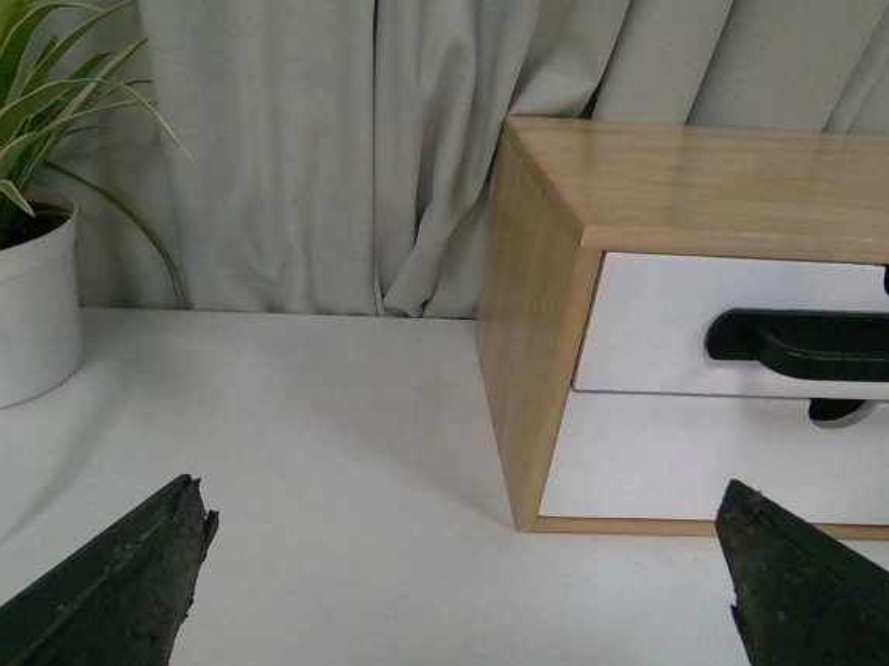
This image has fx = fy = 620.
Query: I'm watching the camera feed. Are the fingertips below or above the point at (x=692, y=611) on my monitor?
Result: above
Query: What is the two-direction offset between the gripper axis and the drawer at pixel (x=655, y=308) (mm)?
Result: right: 120 mm, down: 53 mm
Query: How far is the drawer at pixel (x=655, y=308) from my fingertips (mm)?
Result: 247 mm
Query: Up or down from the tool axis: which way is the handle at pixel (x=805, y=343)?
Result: down
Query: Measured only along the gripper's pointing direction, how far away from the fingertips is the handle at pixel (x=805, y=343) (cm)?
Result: 18.8 cm
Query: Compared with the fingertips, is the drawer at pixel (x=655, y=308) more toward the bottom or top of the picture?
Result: top
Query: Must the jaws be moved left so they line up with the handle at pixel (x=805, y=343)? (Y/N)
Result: N
